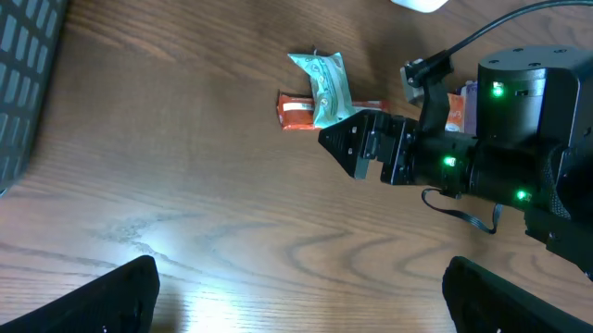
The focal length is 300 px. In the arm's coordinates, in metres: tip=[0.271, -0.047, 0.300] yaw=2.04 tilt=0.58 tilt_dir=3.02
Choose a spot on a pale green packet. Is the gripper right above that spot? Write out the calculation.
Pale green packet: at (324, 68)
Where the gripper would land: (215, 196)
Offset right in the image ≈ 0.129 m
Offset up in the image ≈ 0.164 m
Image right, in the arm's axes = (cos(yaw), sin(yaw)) = (cos(2.04), sin(2.04)) = (-0.452, 0.892)
Image up, in the arm's axes = (-sin(yaw), cos(yaw)) = (-0.892, -0.452)
Move = offset right · image right + offset up · image up = 0.129 · (-0.452, 0.892) + 0.164 · (-0.892, -0.452) = (-0.205, 0.041) m
Goal = tip + move = (0.271, -0.047) + (-0.205, 0.041) = (0.066, -0.006) m
Length of the move = √((-0.205)² + 0.041²) = 0.209 m
Lined up (within 0.02 m)? 0.209 ≥ 0.02, so no
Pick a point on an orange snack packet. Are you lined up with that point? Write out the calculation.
Orange snack packet: at (295, 106)
Where the gripper would land: (215, 196)
Offset right in the image ≈ 0.099 m
Offset up in the image ≈ 0.119 m
Image right, in the arm's axes = (cos(yaw), sin(yaw)) = (cos(2.04), sin(2.04)) = (-0.452, 0.892)
Image up, in the arm's axes = (-sin(yaw), cos(yaw)) = (-0.892, -0.452)
Move = offset right · image right + offset up · image up = 0.099 · (-0.452, 0.892) + 0.119 · (-0.892, -0.452) = (-0.151, 0.035) m
Goal = tip + move = (0.271, -0.047) + (-0.151, 0.035) = (0.120, -0.012) m
Length of the move = √((-0.151)² + 0.035²) = 0.155 m
Lined up (within 0.02 m)? 0.155 ≥ 0.02, so no
